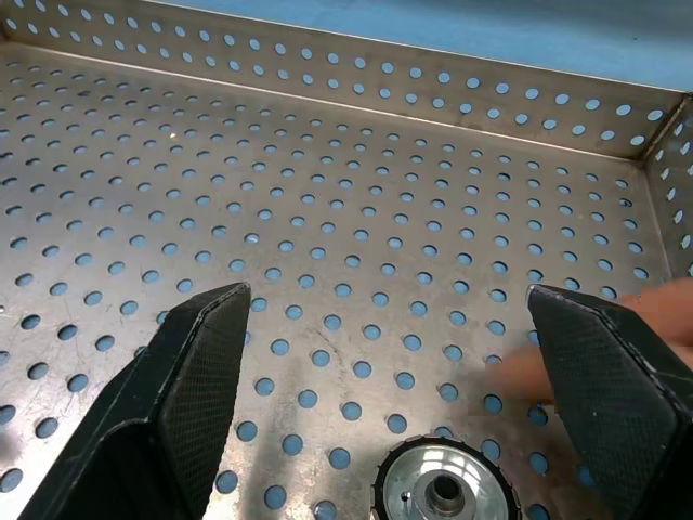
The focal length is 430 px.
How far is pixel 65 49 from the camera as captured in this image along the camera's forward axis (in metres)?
0.258

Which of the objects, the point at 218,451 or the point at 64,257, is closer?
the point at 218,451

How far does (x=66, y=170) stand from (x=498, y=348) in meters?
0.207

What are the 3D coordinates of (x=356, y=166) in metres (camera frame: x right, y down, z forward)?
(0.009, -0.047, 0.212)

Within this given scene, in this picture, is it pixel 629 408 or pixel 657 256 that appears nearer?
pixel 629 408

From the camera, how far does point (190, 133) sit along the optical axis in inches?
8.75

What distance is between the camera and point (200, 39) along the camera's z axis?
23.5cm

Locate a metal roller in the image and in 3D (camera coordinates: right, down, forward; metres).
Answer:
[444,484], at (0.027, 0.057, 0.106)

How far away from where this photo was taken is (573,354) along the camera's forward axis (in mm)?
83

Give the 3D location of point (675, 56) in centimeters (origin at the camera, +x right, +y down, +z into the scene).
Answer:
(23.5, -14.2, 29.1)

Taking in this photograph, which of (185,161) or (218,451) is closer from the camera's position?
(218,451)

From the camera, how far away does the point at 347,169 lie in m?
0.208

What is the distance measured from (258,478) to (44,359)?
0.086 m

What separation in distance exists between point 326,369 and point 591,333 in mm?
91

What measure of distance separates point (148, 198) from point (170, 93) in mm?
86

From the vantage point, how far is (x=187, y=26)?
0.758 feet

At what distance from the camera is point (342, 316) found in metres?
0.161

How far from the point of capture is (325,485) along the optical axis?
12.7 centimetres
